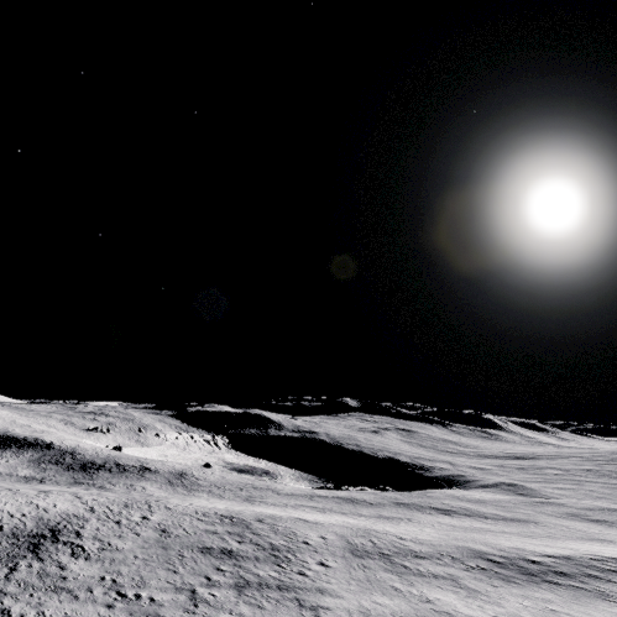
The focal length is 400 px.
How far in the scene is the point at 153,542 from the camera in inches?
1380

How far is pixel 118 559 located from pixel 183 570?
5.49 m

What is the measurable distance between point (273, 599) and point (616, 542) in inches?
2209

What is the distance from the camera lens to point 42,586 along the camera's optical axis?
2511cm

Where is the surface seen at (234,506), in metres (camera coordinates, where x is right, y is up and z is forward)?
(-11.26, -28.98, 59.31)

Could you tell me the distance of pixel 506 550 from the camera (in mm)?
42194

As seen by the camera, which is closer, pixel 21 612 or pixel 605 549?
pixel 21 612

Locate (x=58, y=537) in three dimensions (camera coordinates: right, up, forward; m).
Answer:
(-21.41, -19.45, 33.65)

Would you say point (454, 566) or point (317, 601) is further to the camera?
point (454, 566)

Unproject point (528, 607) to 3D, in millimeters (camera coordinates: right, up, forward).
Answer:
(14307, -19711, 28343)

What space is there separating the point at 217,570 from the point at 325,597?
8644 millimetres

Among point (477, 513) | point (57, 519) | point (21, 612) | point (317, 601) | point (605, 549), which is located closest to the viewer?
point (21, 612)

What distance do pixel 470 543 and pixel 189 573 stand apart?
1199 inches

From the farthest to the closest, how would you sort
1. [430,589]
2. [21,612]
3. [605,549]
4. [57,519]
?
[605,549] > [57,519] > [430,589] > [21,612]

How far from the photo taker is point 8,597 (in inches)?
917

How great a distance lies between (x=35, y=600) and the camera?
76.5 ft

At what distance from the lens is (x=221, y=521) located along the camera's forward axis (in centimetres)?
4369

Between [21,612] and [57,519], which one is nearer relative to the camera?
[21,612]

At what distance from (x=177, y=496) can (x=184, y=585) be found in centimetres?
4804

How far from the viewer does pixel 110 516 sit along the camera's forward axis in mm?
40504

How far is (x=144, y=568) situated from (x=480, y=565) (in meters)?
28.0

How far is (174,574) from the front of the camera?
28968 mm

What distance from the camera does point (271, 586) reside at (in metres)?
28.3
